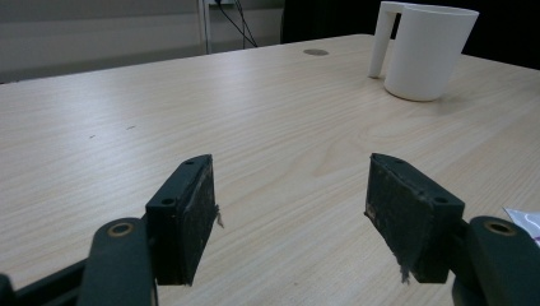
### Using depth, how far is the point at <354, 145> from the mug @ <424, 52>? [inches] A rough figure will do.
6

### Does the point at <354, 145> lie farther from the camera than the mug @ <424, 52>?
No

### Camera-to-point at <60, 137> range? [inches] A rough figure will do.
9

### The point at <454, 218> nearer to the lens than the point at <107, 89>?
Yes

